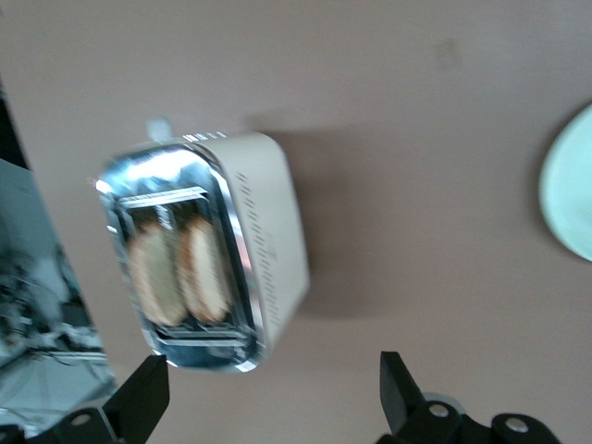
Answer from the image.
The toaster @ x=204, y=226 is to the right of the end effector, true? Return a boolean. false
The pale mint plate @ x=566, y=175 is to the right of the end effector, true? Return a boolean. true
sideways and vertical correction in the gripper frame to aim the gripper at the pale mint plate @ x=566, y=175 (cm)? right by 30.4 cm / up by 9.8 cm
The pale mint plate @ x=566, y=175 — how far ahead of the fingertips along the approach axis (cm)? 23.5 cm
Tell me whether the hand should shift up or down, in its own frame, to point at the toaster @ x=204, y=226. up
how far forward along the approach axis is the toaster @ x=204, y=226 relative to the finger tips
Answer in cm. 18.1 cm
